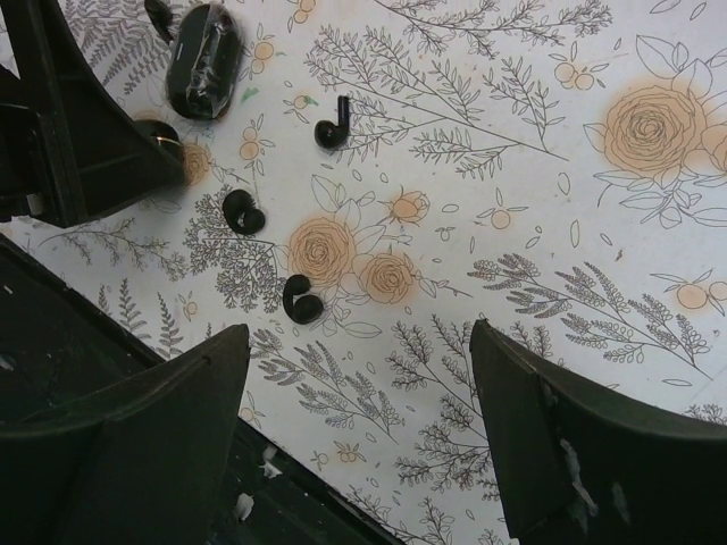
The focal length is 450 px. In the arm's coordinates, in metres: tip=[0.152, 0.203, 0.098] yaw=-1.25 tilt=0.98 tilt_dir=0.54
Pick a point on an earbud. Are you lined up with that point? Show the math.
Earbud: pixel (303, 311)
Going straight down, the gripper lands at: (415, 325)
Gap right in the picture ≈ -0.058 m
Gap up in the picture ≈ 0.007 m
Picture right, in the arm's axes = (cos(yaw), sin(yaw)) = (cos(-1.25), sin(-1.25)) = (0.315, -0.949)
Picture up, in the arm's axes = (-sin(yaw), cos(yaw)) = (0.949, 0.315)
Move = gap right × picture right + gap up × picture up = -0.058 × (0.315, -0.949) + 0.007 × (0.949, 0.315) = (-0.012, 0.057) m
Goal = tip + move = (0.152, 0.203) + (-0.012, 0.057) = (0.140, 0.260) m
Distance to move = √((-0.012)² + 0.057²) = 0.058 m
Lined up (within 0.02 m)? 0.058 ≥ 0.02, so no
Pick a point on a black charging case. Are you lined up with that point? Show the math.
Black charging case: pixel (208, 48)
Going straight down, the gripper lands at: (415, 325)
Gap right in the picture ≈ -0.111 m
Gap up in the picture ≈ 0.155 m
Picture right, in the arm's axes = (cos(yaw), sin(yaw)) = (cos(-1.25), sin(-1.25)) = (0.315, -0.949)
Picture up, in the arm's axes = (-sin(yaw), cos(yaw)) = (0.949, 0.315)
Move = gap right × picture right + gap up × picture up = -0.111 × (0.315, -0.949) + 0.155 × (0.949, 0.315) = (0.112, 0.154) m
Goal = tip + move = (0.152, 0.203) + (0.112, 0.154) = (0.264, 0.357) m
Distance to move = √(0.112² + 0.154²) = 0.190 m
Lined up (within 0.02 m)? 0.190 ≥ 0.02, so no
